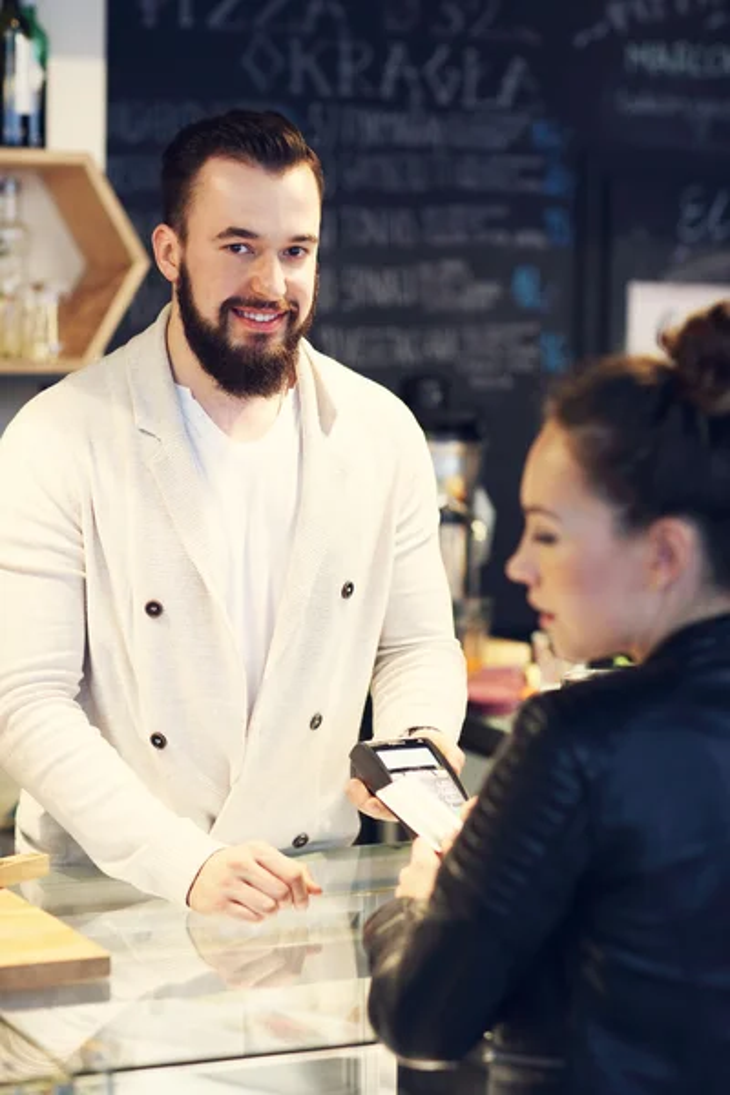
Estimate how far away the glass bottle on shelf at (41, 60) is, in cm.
360.7
